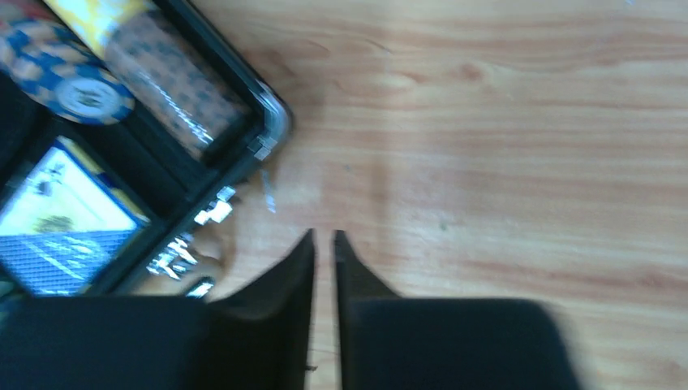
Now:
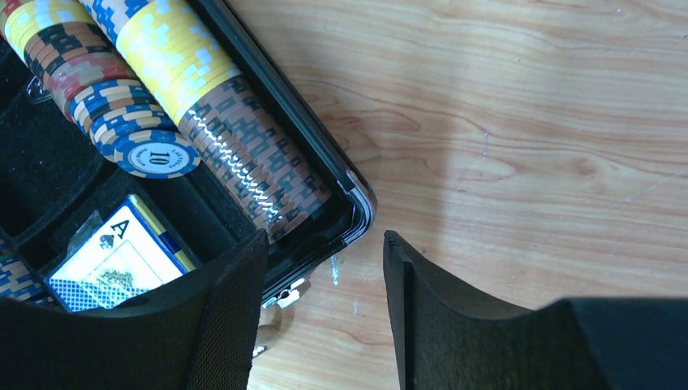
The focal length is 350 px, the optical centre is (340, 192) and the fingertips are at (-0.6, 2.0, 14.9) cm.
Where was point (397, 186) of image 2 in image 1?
[316, 109]
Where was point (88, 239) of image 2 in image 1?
[22, 189]
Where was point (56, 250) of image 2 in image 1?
out of view
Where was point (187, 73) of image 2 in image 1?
[104, 2]
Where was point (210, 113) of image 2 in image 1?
[128, 36]
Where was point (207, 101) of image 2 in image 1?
[125, 27]
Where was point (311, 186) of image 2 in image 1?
[229, 100]
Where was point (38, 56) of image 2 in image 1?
out of view
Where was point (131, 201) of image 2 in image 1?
[65, 144]
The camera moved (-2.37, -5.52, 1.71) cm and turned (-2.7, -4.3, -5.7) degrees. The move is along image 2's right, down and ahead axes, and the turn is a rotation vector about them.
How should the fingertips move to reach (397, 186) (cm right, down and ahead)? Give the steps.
Same point in image 1: (316, 109)
Lens distortion: small
Without the rotation = (316, 109) rotated by (2.7, 4.3, 5.7) degrees = (351, 91)
Shift in y = 91 - 186 = -95 px
Pixels from centre = 91 - 192 = -101 px
Depth = (focal length × move down - pixels from centre × move ahead) / shift = (350 × (-5.52) - (-101) × 1.71) / (-95) = (-1932 - (-172.71)) / (-95) = -1759.29 / (-95) = 18.5 cm
Right of the camera = (x - centre x) × depth / focal length = (397 - 340) × 18.5 / 350 = 3.0 cm
Down from the camera = (y - centre y) × depth / focal length = (186 - 192) × 18.5 / 350 = -0.3 cm
Offset = (right, down, depth) - fingertips = (3.0, -0.3, 18.5) - (-0.6, 2.0, 14.9) = (3.6, -2.3, 3.6) cm
Would closing now pinch that exact spot? no
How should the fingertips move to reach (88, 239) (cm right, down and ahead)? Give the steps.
Same point in image 1: (22, 189)
Lens distortion: small
Without the rotation = (22, 189) rotated by (2.7, 4.3, 5.7) degrees = (68, 145)
Shift in y = 145 - 239 = -94 px
Pixels from centre = 145 - 192 = -47 px
Depth = (focal length × move down - pixels from centre × move ahead) / shift = (350 × (-5.52) - (-47) × 1.71) / (-94) = (-1932 - (-80.37)) / (-94) = -1851.63 / (-94) = 19.7 cm
Right of the camera ≈ -14.4 cm
Down from the camera ≈ 2.6 cm
Offset = (right, down, depth) - fingertips = (-14.4, 2.6, 19.7) - (-0.6, 2.0, 14.9) = (-13.8, 0.6, 4.8) cm
Would closing now pinch that exact spot? no
